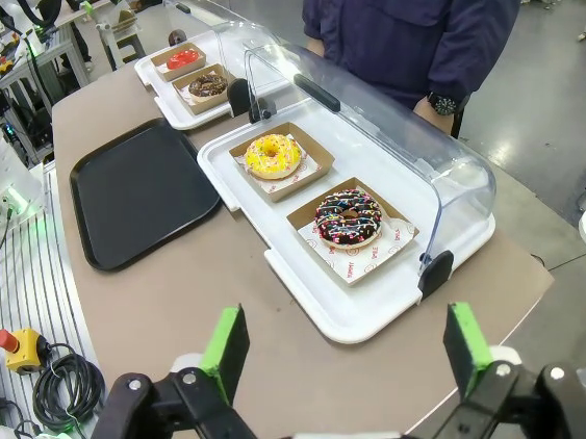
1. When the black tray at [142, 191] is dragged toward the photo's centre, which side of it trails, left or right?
left
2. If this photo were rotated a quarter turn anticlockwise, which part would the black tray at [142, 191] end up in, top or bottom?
bottom
